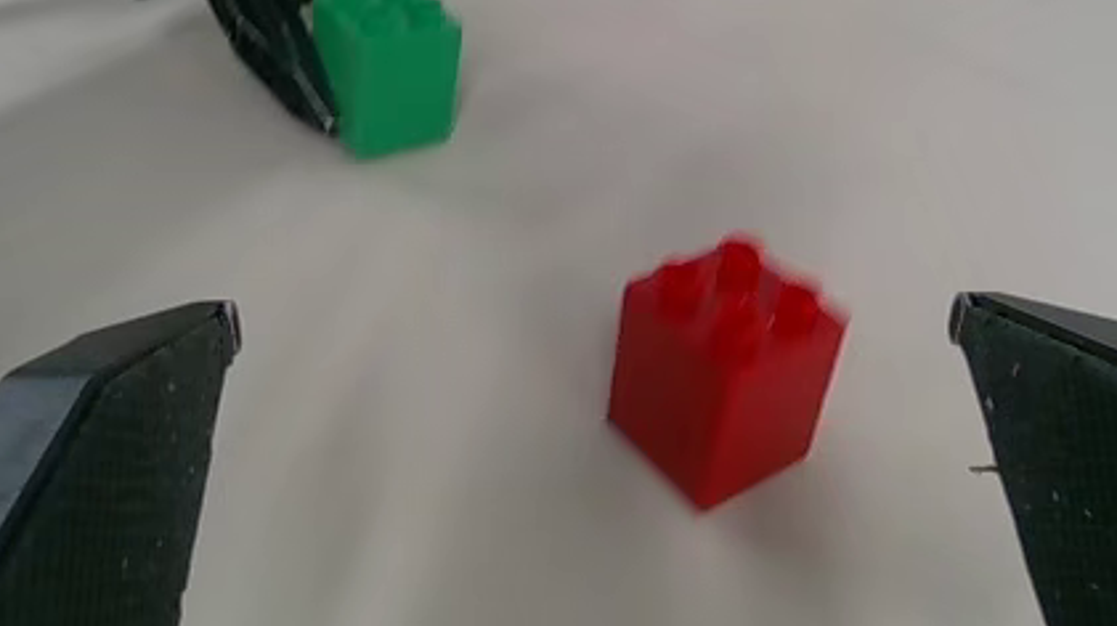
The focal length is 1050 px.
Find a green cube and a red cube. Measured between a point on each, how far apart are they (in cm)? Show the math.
Green cube: at (388, 38), depth ≈ 28.9 cm
Red cube: at (730, 343), depth ≈ 18.8 cm
Offset across the image ≈ 10.7 cm
Depth offset = 28.9 - 18.8 = 10.1 cm
Straight-line distance = √(offset across the image² + depth offset²) = √(10.7² + 10.1²) = 14.7 cm
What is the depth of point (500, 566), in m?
0.190
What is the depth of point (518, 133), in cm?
31.9
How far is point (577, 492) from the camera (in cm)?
20.6
